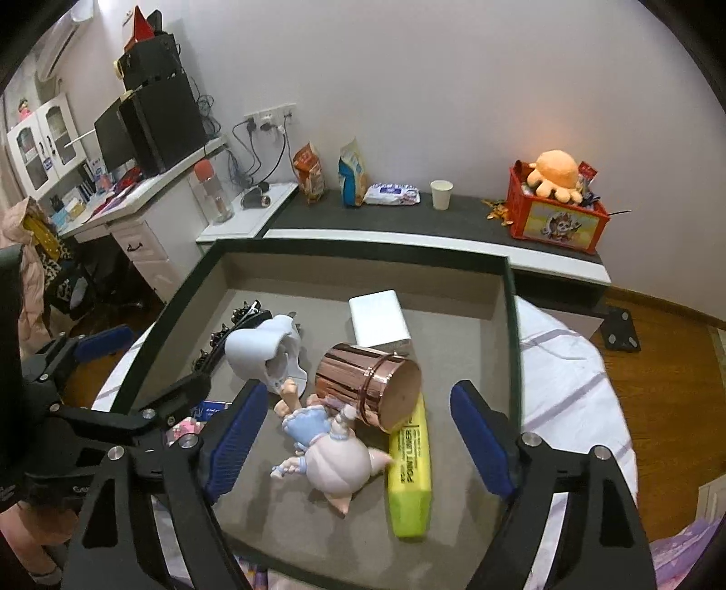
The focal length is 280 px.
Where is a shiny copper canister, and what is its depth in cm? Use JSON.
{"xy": [381, 384], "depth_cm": 14.5}
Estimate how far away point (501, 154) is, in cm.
76.6
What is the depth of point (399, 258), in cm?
22.6
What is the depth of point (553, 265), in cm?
67.2
